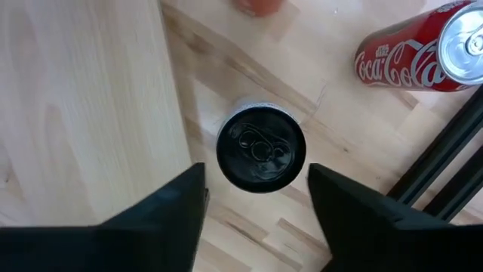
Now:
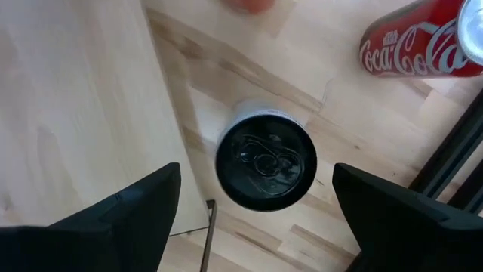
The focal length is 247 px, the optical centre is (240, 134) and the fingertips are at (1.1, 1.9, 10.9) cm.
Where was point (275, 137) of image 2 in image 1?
[271, 127]
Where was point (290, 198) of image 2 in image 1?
[279, 184]
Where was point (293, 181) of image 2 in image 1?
[283, 169]
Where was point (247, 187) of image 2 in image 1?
[243, 170]
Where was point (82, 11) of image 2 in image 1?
out of view
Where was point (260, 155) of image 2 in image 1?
[257, 142]
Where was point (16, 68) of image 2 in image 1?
[31, 45]
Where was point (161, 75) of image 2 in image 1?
[169, 65]
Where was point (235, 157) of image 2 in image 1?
[234, 142]
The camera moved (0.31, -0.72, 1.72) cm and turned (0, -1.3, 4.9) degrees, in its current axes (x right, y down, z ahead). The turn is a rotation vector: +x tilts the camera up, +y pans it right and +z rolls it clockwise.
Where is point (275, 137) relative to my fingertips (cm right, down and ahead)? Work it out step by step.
Match in image 1: (271, 127)
Lens distortion: small
Without the rotation = (271, 127) rotated by (0, 1.3, -4.9) degrees = (276, 124)
Shift in y = 124 - 137 = -13 px
Pixels from centre = 124 - 134 = -10 px
Depth = (focal length × move down - pixels from centre × move ahead) / shift = (247 × (-0.72) - (-10) × 1.72) / (-13) = (-177.84 - (-17.2)) / (-13) = -160.64 / (-13) = 12.4 cm
Right of the camera = (x - centre x) × depth / focal length = (275 - 240) × 12.4 / 247 = 1.8 cm
Down from the camera = (y - centre y) × depth / focal length = (137 - 134) × 12.4 / 247 = 0.2 cm
Offset = (right, down, depth) - fingertips = (1.8, 0.2, 12.4) - (1.1, 1.9, 10.9) = (0.7, -1.7, 1.5) cm
Between the fingers? no
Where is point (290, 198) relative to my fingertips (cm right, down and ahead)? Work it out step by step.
Match in image 1: (279, 184)
Lens distortion: small
Without the rotation = (279, 184) rotated by (0, 1.3, -4.9) degrees = (289, 180)
Shift in y = 180 - 198 = -18 px
Pixels from centre = 180 - 134 = 46 px
Depth = (focal length × move down - pixels from centre × move ahead) / shift = (247 × (-0.72) - 46 × 1.72) / (-18) = (-177.84 - 79.12) / (-18) = -256.96 / (-18) = 14.3 cm
Right of the camera = (x - centre x) × depth / focal length = (290 - 240) × 14.3 / 247 = 2.9 cm
Down from the camera = (y - centre y) × depth / focal length = (198 - 134) × 14.3 / 247 = 3.7 cm
Offset = (right, down, depth) - fingertips = (2.9, 3.7, 14.3) - (1.1, 1.9, 10.9) = (1.8, 1.8, 3.4) cm
Between the fingers? no
